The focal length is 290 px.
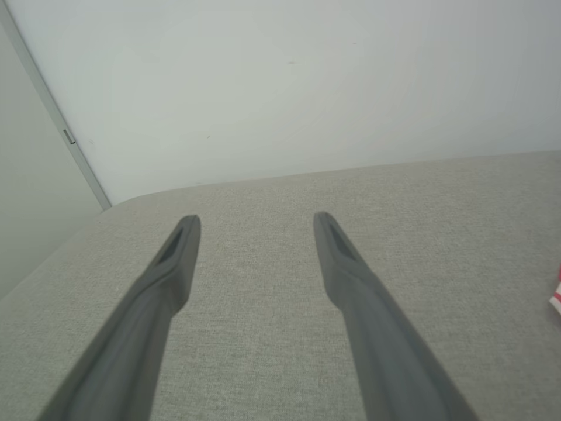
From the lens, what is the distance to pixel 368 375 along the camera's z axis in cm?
6.4

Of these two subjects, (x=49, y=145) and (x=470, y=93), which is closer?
(x=470, y=93)

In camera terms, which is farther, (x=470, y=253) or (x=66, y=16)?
(x=66, y=16)

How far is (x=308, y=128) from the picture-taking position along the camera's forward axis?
1.979 feet

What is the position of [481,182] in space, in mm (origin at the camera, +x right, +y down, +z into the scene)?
(244, -35, 348)

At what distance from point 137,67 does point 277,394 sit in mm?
650

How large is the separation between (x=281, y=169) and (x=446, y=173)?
35.9 cm

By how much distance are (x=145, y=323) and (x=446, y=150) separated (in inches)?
25.90

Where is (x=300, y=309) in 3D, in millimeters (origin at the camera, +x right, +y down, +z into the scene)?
(16, 80, 235)

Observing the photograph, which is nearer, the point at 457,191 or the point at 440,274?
the point at 440,274

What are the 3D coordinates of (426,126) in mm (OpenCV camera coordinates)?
(291, -169, 568)

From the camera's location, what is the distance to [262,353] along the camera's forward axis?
0.21m

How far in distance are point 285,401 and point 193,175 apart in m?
0.61

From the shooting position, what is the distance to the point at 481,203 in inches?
12.22

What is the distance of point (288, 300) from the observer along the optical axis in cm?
24.4

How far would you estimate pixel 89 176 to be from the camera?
0.74 m

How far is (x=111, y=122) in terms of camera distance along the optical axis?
65.7cm

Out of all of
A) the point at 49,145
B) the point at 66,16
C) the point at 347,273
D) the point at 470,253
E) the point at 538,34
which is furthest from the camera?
the point at 49,145

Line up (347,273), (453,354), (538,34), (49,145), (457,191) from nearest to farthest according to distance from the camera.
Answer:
(347,273) < (453,354) < (457,191) < (538,34) < (49,145)

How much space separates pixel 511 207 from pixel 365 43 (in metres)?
0.38

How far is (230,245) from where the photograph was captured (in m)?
0.32

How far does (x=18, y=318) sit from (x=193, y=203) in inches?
9.78

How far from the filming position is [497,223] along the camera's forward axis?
278mm
